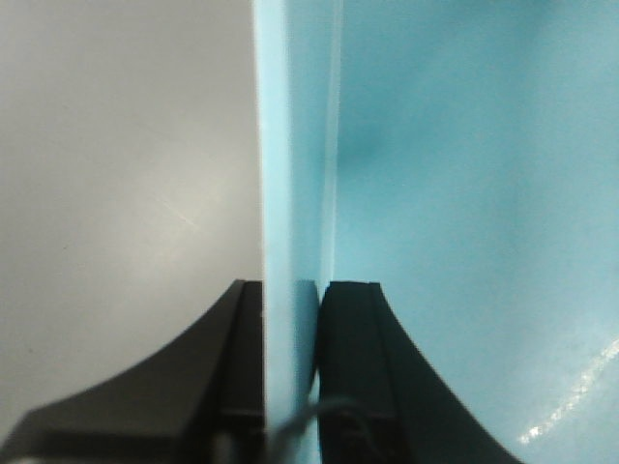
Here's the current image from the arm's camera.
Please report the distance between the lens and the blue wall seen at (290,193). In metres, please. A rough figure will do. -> 0.14 metres.
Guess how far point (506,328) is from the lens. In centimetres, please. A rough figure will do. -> Estimated at 20 centimetres.
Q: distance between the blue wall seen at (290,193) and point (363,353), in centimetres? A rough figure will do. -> I get 6 centimetres.
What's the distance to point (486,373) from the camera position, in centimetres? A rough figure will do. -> Close to 20 centimetres.
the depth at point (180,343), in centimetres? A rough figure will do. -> 8 centimetres or so.
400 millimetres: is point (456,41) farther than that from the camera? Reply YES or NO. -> NO
